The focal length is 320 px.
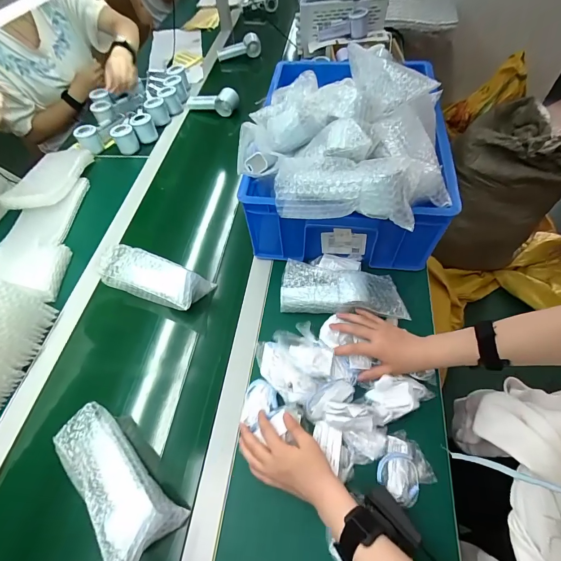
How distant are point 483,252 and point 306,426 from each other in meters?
1.213

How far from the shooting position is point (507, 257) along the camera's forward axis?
1370mm

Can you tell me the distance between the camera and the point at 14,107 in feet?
3.129

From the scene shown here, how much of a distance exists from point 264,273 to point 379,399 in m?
0.314

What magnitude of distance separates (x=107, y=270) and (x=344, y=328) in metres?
0.440

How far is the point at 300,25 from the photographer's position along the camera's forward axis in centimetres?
101.8

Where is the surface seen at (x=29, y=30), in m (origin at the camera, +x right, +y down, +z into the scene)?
(-0.692, -0.690, 0.890)

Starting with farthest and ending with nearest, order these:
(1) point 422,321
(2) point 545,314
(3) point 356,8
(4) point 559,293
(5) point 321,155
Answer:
(4) point 559,293 → (3) point 356,8 → (1) point 422,321 → (5) point 321,155 → (2) point 545,314

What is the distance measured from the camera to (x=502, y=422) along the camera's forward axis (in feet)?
1.261

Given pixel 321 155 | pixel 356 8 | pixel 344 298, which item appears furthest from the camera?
pixel 356 8

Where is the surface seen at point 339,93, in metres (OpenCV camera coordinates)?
(0.092, -0.292, 0.505)

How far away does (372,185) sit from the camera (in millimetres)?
429

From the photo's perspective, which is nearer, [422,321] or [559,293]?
[422,321]

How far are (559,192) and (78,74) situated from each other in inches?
66.28

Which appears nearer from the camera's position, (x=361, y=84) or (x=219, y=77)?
(x=361, y=84)

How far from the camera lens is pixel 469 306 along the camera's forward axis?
52.66 inches

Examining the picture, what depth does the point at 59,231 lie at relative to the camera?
70.0 centimetres

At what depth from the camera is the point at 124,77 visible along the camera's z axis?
0.799m

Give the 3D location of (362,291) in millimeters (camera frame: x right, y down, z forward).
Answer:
(136, 18, 531)

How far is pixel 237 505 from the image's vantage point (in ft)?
1.560

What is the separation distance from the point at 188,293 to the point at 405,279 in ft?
1.319

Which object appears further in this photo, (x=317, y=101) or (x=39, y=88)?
(x=39, y=88)

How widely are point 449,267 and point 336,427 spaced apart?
1131mm
